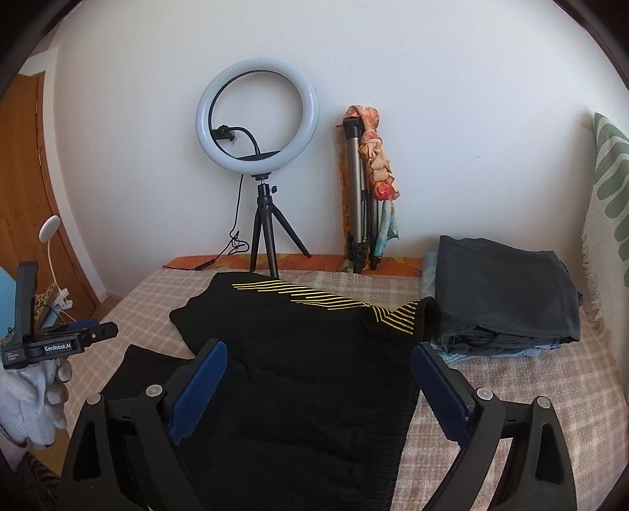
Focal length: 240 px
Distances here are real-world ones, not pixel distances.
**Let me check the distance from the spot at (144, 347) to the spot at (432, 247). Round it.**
64 cm

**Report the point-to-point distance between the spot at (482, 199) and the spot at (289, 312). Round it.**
44 cm

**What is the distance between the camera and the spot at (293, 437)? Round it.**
22 cm

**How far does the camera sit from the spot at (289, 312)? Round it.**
40 cm

